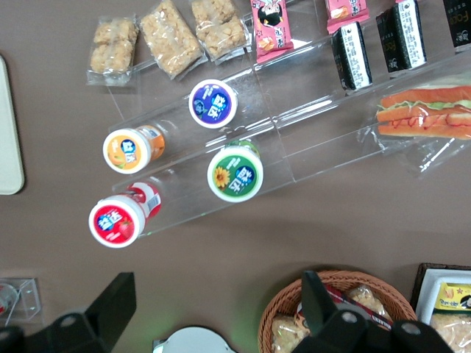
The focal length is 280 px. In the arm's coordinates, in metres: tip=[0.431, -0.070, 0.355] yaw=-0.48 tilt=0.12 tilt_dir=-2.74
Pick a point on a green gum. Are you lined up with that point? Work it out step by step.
Green gum: pixel (235, 173)
Spot straight below the gripper: (239, 200)
Error right in the picture: about -0.003 m
Error up in the picture: about 0.028 m
Picture right, in the arm's axes = (cos(yaw), sin(yaw)) = (cos(-0.48), sin(-0.48)) = (0.887, -0.462)
Picture up, in the arm's axes = (-sin(yaw), cos(yaw)) = (0.462, 0.887)
Move = error right * picture right + error up * picture up = -0.003 * (0.887, -0.462) + 0.028 * (0.462, 0.887) = (0.010, 0.026) m
New position = tip + move = (0.431, -0.070) + (0.010, 0.026) = (0.441, -0.044) m
Length of the move = sqrt(0.010^2 + 0.026^2) = 0.028 m
Lined up (within 0.02 m)? 0.028 >= 0.02, so no
